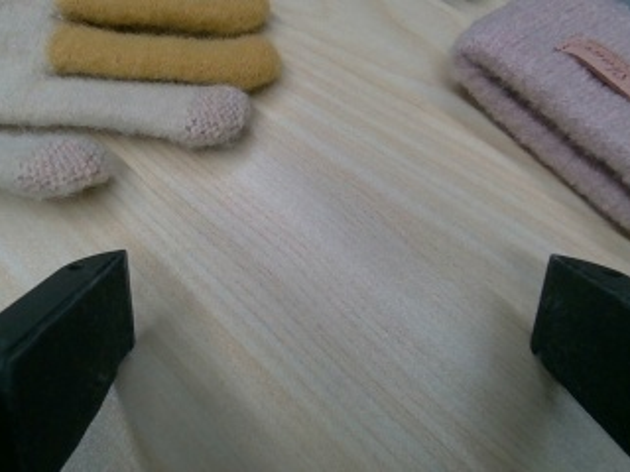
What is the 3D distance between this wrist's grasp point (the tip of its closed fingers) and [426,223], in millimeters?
29

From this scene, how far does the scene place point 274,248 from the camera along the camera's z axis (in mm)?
108

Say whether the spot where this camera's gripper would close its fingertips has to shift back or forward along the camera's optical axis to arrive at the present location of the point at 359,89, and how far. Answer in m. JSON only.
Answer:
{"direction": "forward", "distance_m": 0.022}

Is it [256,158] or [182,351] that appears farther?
[256,158]

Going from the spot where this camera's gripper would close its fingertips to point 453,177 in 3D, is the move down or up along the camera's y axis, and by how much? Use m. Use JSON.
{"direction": "up", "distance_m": 0.023}

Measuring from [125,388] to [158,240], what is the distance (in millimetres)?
36

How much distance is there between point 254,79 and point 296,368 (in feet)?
0.273

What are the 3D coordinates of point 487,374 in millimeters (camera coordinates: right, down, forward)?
(38, 31, 97)

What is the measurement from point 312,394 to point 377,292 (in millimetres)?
29

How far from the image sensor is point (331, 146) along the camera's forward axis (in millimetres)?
124

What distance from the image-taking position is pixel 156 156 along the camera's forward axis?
0.119 meters

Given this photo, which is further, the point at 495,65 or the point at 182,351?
the point at 495,65

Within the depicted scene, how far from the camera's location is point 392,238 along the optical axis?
111mm

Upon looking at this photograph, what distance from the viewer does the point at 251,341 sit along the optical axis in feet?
0.320

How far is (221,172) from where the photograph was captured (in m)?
0.118

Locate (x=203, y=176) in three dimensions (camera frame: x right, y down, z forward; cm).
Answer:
(-3.1, -1.7, 11.7)

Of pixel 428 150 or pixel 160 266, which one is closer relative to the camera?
pixel 160 266

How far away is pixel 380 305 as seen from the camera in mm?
103

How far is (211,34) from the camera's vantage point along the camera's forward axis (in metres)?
0.135

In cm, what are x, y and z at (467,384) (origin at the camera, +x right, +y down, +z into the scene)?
(3.3, 3.3, 9.6)

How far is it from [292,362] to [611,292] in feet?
0.200

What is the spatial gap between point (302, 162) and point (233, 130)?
0.070ft

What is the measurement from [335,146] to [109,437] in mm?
92

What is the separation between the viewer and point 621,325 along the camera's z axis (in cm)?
6.7

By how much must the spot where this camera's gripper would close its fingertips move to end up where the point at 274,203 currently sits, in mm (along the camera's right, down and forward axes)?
(-13, -15, 2)
